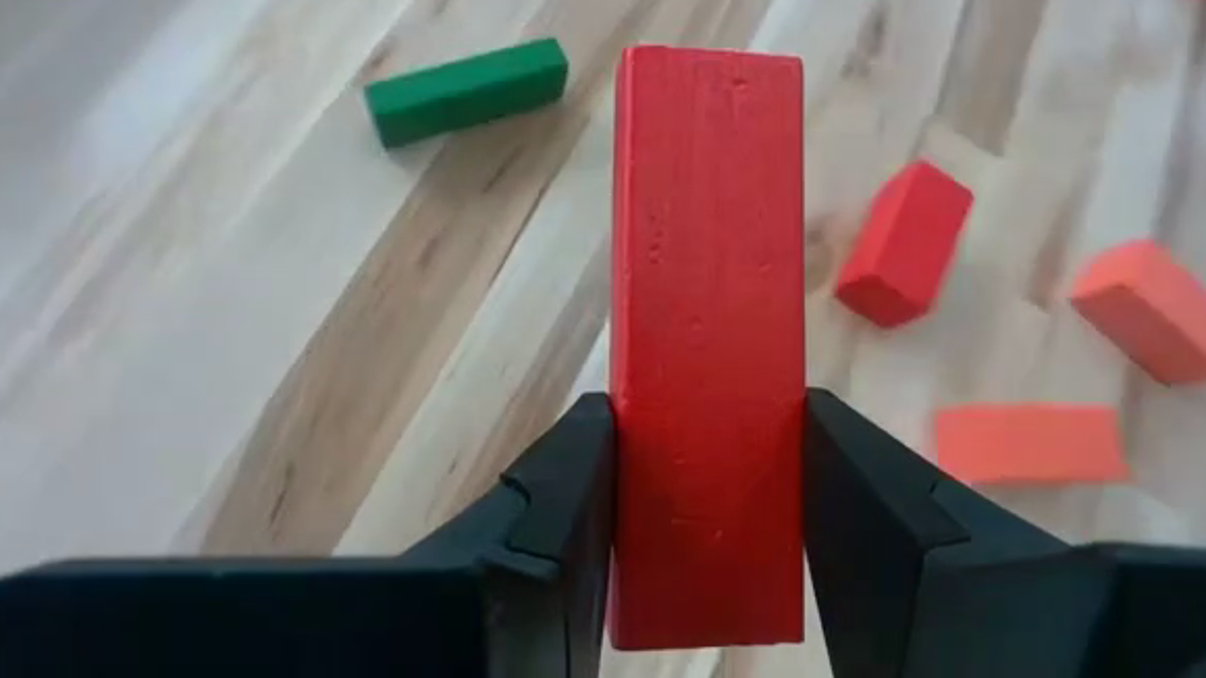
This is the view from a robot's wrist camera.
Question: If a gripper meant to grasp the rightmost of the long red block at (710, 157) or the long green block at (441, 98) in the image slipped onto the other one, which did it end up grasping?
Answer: the long green block

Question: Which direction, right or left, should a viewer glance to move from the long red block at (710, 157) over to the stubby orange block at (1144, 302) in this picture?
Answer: right

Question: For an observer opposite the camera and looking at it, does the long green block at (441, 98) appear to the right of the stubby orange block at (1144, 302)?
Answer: yes

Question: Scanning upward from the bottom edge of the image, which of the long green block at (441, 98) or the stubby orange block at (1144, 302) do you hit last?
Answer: the long green block

